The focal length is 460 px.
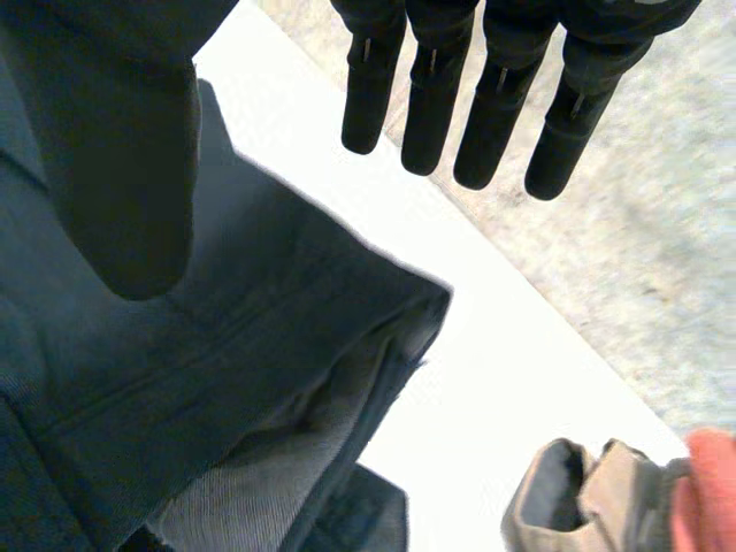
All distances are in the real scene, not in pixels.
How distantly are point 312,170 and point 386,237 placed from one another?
103mm

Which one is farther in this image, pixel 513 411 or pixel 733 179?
pixel 733 179

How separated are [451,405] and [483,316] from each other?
0.15m

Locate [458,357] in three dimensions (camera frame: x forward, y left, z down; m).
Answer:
(0.401, -0.083, 0.075)

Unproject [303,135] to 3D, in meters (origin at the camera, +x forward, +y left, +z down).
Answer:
(0.512, 0.069, -0.155)

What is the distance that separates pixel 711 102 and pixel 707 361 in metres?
0.30

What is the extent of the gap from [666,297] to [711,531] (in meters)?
0.38

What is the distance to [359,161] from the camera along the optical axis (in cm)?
56.1

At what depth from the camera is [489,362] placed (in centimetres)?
42.6

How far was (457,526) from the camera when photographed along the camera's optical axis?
0.907ft

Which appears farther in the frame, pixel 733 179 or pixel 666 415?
pixel 666 415

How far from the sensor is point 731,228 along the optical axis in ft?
1.65

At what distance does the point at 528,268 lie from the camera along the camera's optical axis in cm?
63.1

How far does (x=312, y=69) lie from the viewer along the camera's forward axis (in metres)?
0.70

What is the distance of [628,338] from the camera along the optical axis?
0.59 meters

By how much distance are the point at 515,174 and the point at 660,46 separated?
20.4 centimetres

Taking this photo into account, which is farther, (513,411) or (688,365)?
(688,365)

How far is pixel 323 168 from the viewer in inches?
19.15

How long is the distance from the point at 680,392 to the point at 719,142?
308 mm

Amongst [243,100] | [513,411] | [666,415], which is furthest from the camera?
[666,415]

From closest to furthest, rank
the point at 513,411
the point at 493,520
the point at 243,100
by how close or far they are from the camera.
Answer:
the point at 493,520 < the point at 513,411 < the point at 243,100

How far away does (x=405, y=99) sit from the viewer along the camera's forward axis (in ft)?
2.16

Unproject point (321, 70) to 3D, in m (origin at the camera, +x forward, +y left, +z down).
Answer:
(0.715, 0.068, -0.319)
